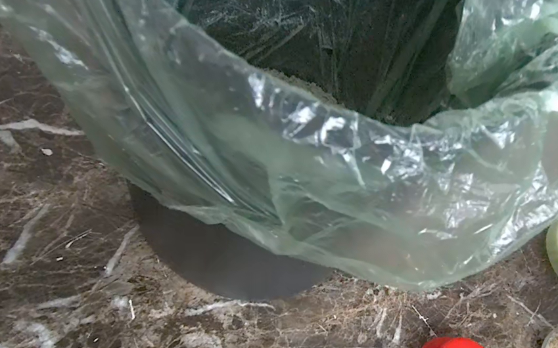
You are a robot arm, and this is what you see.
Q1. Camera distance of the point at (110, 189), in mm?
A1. It's 363 mm away.

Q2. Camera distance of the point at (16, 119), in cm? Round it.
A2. Close to 37 cm.

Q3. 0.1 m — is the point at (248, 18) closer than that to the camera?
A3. no

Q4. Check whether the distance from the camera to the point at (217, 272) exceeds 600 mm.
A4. no

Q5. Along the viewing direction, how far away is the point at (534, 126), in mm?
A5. The depth is 134 mm.

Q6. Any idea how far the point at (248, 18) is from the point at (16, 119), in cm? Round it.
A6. That's roughly 17 cm.

